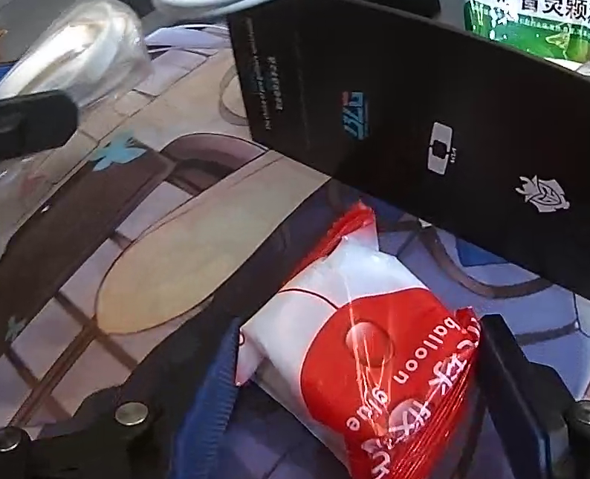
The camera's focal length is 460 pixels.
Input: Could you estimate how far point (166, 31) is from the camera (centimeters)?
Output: 25.3 centimeters.
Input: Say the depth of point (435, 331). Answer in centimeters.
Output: 10.0 centimeters.
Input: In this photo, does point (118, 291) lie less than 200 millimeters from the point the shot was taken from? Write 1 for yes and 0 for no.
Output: 1
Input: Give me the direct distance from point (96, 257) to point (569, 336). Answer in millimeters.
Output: 163 millimeters.
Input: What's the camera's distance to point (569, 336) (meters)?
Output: 0.119 meters.
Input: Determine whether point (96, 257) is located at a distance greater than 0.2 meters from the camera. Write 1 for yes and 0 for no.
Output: 0
